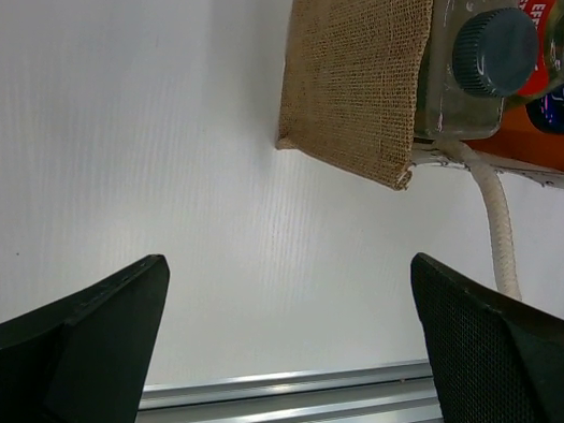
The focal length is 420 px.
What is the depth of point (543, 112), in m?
0.242
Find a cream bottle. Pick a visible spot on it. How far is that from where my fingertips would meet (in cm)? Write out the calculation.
Where the fingertips would meet: at (285, 265), depth ≈ 14.9 cm
Cream bottle: at (494, 52), depth ≈ 16.7 cm
Ahead = object depth - fingertip depth = 16.7 - 14.9 = 1.8 cm
Right of the fingertips ≈ 8.4 cm
Down from the fingertips ≈ -8.3 cm
Total distance = sqrt(ahead^2 + right^2 + down^2) = sqrt(1.8^2 + 8.4^2 + (-8.3)^2) = 11.9 cm
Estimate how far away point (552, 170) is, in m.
0.272
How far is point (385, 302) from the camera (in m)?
0.413
